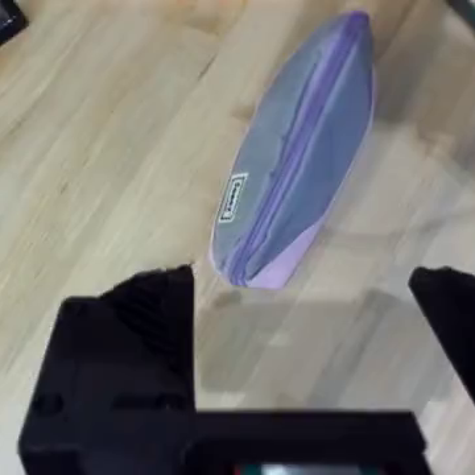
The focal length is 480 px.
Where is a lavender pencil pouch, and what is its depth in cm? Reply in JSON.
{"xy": [310, 123], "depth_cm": 32.7}
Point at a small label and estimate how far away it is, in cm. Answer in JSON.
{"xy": [238, 180], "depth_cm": 36.7}
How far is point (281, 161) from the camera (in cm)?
32.6
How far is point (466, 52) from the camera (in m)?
0.41
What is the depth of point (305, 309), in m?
0.39
